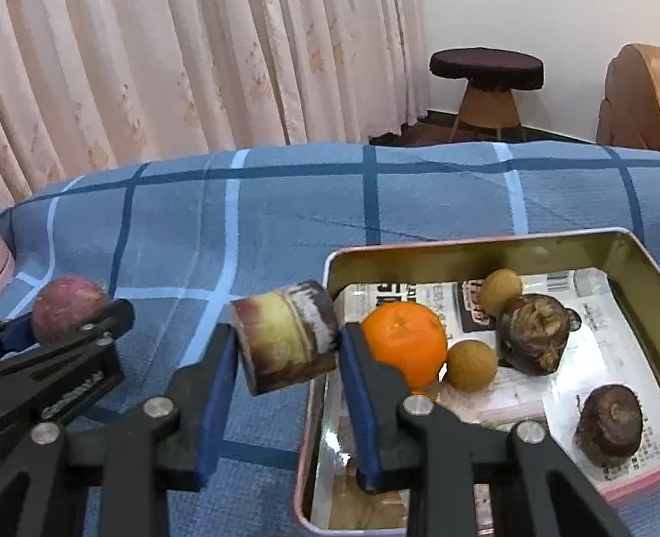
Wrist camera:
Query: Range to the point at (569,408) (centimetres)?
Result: 15.9 cm.
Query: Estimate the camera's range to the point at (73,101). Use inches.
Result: 29.9 in.
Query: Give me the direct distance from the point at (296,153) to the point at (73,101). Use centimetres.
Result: 86.3 cm.
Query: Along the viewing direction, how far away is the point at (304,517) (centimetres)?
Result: 10.5 cm.
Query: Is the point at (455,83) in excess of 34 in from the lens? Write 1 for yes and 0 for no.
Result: 1
